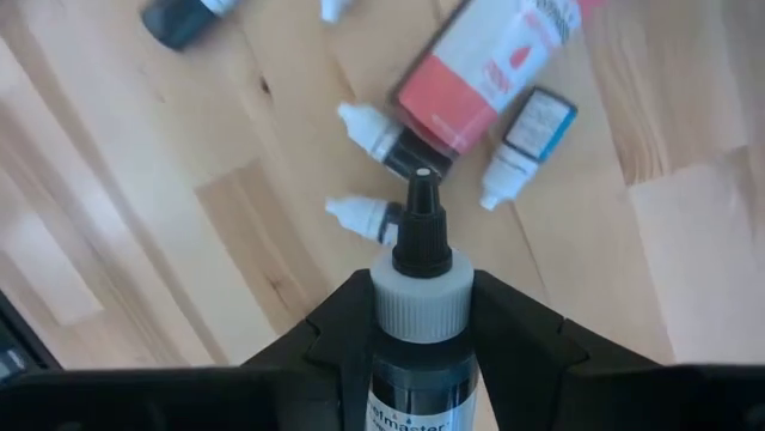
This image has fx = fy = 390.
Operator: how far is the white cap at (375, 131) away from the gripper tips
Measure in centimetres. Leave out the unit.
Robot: 6.6
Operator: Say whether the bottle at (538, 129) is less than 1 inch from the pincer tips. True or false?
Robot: false
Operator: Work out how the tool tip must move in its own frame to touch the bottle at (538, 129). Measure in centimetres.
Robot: 4.5 to the right, then 3.7 up, then 4.6 forward
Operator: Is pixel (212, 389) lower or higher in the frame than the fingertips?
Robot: lower
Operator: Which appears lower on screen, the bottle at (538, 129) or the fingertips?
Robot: the fingertips
